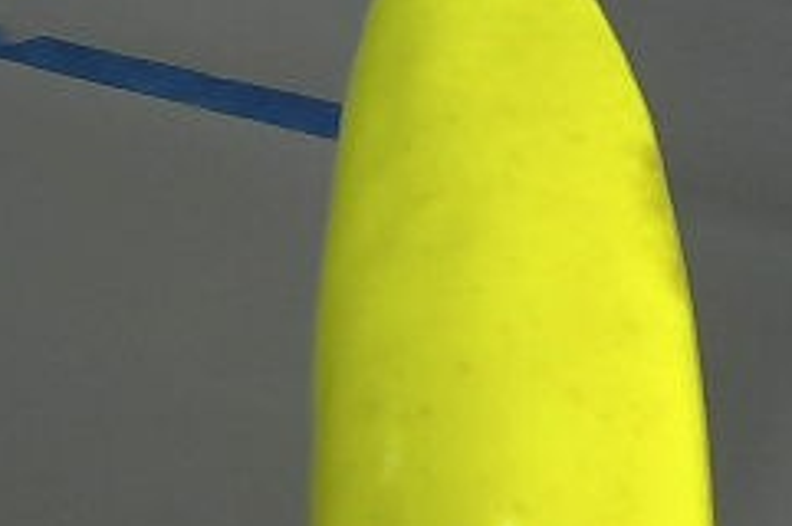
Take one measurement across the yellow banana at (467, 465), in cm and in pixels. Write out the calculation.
Physical size: about 3.6 cm
Edges: (317, 465), (704, 465)
Apparent size = 704 - 317 = 387 px
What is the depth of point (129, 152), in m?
0.440
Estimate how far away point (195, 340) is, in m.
0.418
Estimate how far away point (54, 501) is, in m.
0.425
